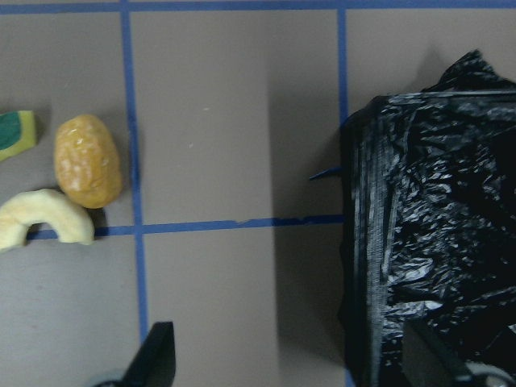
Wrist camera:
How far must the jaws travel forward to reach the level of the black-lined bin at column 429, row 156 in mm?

About 221 mm.

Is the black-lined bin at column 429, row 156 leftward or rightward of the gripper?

Right.

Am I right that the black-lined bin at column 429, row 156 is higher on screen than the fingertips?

Yes.

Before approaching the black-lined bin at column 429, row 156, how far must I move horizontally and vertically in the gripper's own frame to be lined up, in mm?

Right by 155 mm, then up by 73 mm.

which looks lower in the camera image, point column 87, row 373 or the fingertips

Point column 87, row 373.

